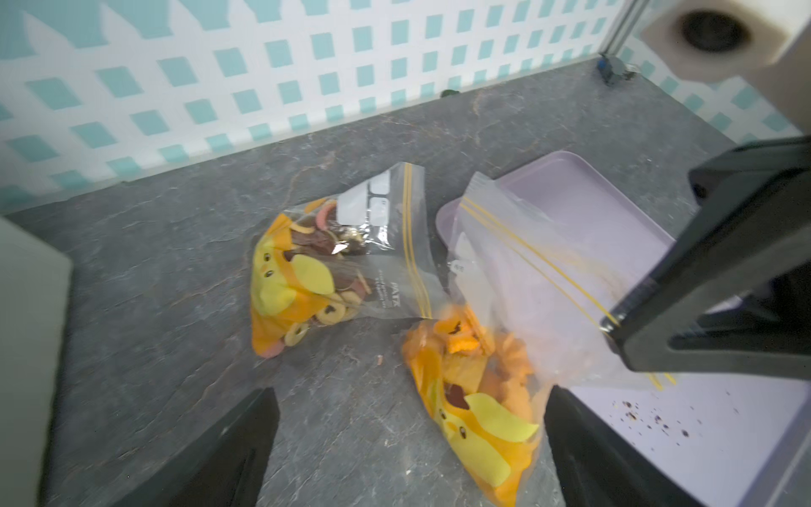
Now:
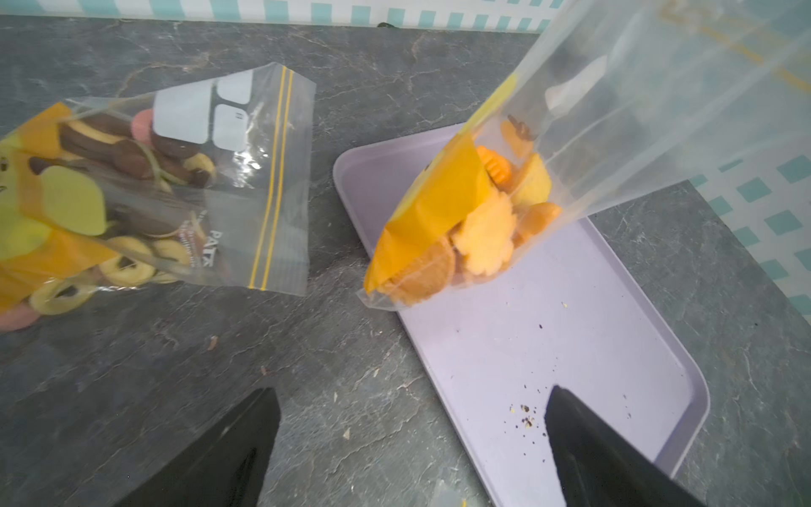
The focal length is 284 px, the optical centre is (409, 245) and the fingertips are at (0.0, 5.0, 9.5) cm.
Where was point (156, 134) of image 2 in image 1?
[338, 224]
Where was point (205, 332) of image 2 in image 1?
[373, 352]
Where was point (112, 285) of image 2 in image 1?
[320, 325]
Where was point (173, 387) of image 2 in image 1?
[363, 391]
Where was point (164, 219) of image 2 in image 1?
[346, 277]
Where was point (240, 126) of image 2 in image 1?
[385, 208]
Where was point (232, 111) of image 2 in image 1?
[379, 200]
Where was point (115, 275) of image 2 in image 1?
[324, 317]
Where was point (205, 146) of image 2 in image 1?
[365, 226]
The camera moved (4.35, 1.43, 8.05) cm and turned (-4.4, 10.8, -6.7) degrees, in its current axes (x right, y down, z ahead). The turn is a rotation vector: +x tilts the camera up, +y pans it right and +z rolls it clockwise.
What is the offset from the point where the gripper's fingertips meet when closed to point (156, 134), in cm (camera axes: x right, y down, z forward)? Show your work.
Same point in image 1: (338, 224)
Lens distortion: small
Corrected for the turn = (338, 224) rotated by (4.4, -10.8, 6.7) degrees = (281, 188)
Shift in x = 281 - 156 = 125 px
Pixels from centre = 281 - 409 = -128 px
Depth = (focal length * move right - pixels from centre * move ahead) / shift = (284 * 4.35 - (-128) * 8.05) / 125 = (1235.4 - (-1030.4)) / 125 = 2265.8 / 125 = 18.1 cm
Right of the camera ≈ -16.2 cm
Down from the camera ≈ -6.7 cm
From the fingertips = (right, down, depth) - fingertips = (-16.2, -6.7, 18.1) - (0.0, 5.0, 9.5) = (-16.2, -11.7, 8.6) cm
Between the fingers? no
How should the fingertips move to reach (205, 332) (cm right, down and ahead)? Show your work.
Same point in image 1: (373, 352)
Lens distortion: small
Corrected for the turn = (373, 352) rotated by (4.4, -10.8, 6.7) degrees = (307, 324)
Shift in x = 307 - 205 = 102 px
Pixels from centre = 307 - 409 = -102 px
Depth = (focal length * move right - pixels from centre * move ahead) / shift = (284 * 4.35 - (-102) * 8.05) / 102 = (1235.4 - (-821.1)) / 102 = 2056.5 / 102 = 20.2 cm
Right of the camera ≈ -14.6 cm
Down from the camera ≈ 5.8 cm
From the fingertips = (right, down, depth) - fingertips = (-14.6, 5.8, 20.2) - (0.0, 5.0, 9.5) = (-14.6, 0.8, 10.7) cm
Between the fingers? no
